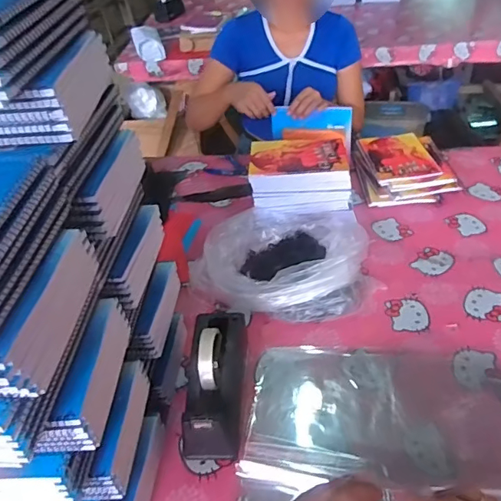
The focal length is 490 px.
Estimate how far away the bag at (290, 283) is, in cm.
91.6
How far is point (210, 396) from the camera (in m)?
0.672
